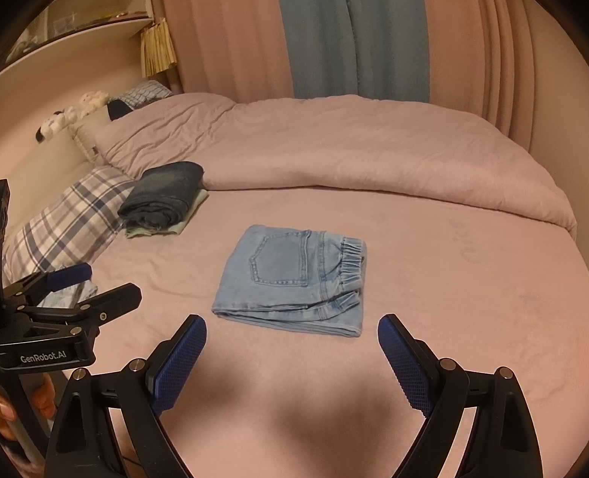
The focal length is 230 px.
Q1. I'd like to know which is nearer the camera: the spot at pixel (x=173, y=181) or the spot at pixel (x=340, y=103). Reply in plain English.
A1. The spot at pixel (x=173, y=181) is nearer the lens.

Q2. Find the depth of the spot at pixel (x=378, y=180). Reply in plain English.
A2. Approximately 0.55 m.

Q3. For the log: distance between the spot at pixel (x=216, y=289) and the spot at pixel (x=180, y=428)? Reply in plain English.
A3. Roughly 0.25 m in a straight line.

Q4. Can you tell how far the spot at pixel (x=139, y=171) is from the camera? Reply in plain English.
A4. I'd say 0.71 m.

Q5. camera distance: the spot at pixel (x=397, y=93) less than the spot at pixel (x=216, y=289)? Return a boolean.
A5. False

Q6. What's the depth to the spot at pixel (x=180, y=428)? Reply in plain English.
A6. Its depth is about 0.21 m.

Q7. how far is the spot at pixel (x=340, y=103) from the spot at pixel (x=173, y=181) in real life
Reply in plain English.
A7. Around 0.82 m.

